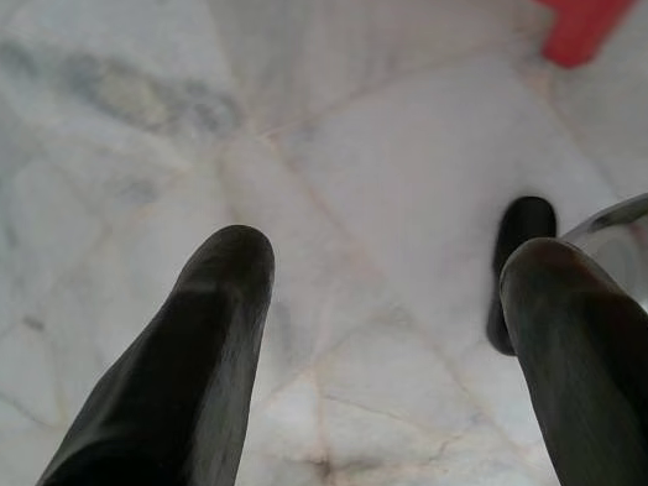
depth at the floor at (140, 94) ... 73.1 centimeters
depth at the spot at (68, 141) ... 77.0 centimeters
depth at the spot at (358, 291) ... 67.8 centimeters
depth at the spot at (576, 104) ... 59.4 centimeters
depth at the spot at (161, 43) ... 71.8 centimeters
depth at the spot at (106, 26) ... 73.8 centimeters
